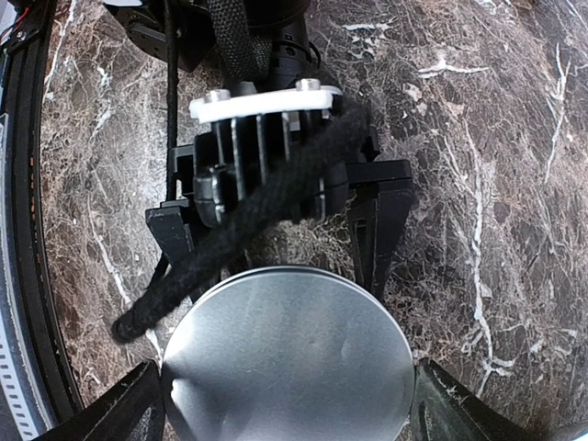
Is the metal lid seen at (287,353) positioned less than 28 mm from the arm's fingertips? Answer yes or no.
Yes

